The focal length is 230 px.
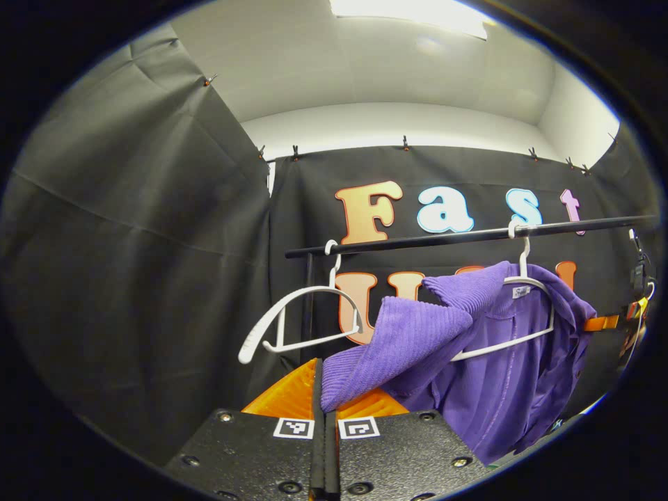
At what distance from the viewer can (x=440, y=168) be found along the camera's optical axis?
0.846 m

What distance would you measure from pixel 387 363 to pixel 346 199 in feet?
2.820

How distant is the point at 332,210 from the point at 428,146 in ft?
2.046

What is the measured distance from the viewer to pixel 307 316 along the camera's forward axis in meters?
0.361

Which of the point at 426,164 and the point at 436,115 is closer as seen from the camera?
the point at 426,164

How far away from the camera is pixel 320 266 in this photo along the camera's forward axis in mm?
855

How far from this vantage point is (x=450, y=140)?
1.911 metres

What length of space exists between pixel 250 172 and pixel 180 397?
94.2 cm

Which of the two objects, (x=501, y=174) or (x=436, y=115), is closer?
(x=501, y=174)

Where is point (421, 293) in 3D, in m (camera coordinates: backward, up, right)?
(-0.715, -0.169, 0.303)

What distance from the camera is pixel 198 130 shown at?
0.499 m

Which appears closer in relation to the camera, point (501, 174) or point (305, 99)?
point (501, 174)

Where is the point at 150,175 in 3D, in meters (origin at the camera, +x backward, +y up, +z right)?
(-0.345, 0.194, -0.409)

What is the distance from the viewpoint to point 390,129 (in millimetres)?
2043

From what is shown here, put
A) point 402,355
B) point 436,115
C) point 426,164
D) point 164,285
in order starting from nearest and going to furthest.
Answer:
point 402,355
point 164,285
point 426,164
point 436,115

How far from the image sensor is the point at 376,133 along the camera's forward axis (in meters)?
2.052

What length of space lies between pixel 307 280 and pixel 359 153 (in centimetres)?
87.9

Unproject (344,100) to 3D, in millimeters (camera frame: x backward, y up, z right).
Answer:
(-2221, 2162, 154)

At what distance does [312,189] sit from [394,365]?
3.141 feet

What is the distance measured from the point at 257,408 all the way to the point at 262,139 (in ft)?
9.400

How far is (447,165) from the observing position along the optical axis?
0.846m

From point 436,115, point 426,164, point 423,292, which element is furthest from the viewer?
point 436,115

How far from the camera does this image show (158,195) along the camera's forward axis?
0.374 metres
